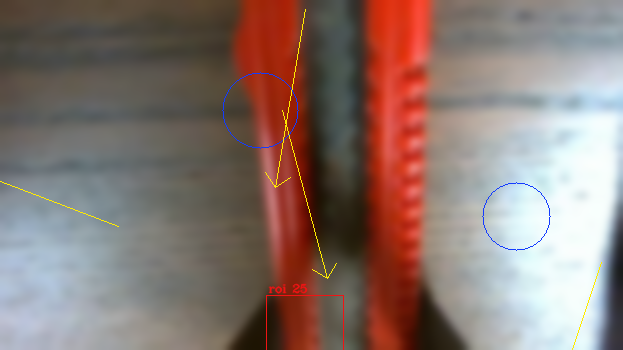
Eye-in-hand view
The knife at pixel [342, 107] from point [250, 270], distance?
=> 3.9 centimetres
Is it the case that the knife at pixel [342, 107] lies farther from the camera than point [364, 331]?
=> No
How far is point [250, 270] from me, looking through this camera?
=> 9.3 centimetres
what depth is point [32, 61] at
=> 7.6 centimetres
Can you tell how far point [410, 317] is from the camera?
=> 8.3 centimetres
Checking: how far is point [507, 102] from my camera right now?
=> 7.2 centimetres
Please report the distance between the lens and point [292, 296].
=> 8.4 centimetres
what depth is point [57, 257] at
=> 9.5 centimetres
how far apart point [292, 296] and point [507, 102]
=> 4.8 centimetres
